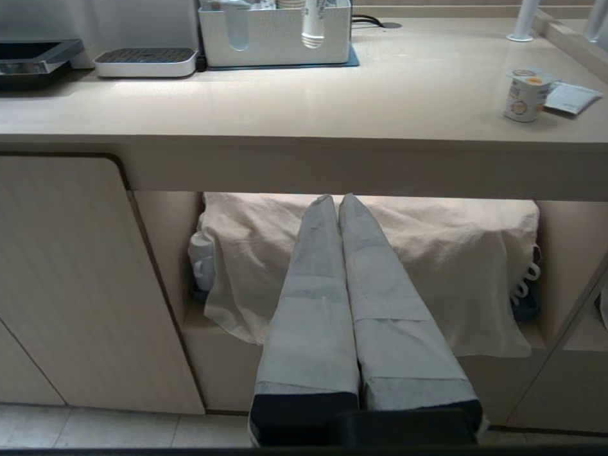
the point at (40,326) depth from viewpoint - 36.6 in
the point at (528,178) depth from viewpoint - 24.0 in
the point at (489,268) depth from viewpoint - 33.8 in
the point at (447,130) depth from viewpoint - 23.7 in
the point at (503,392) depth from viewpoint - 39.8 in
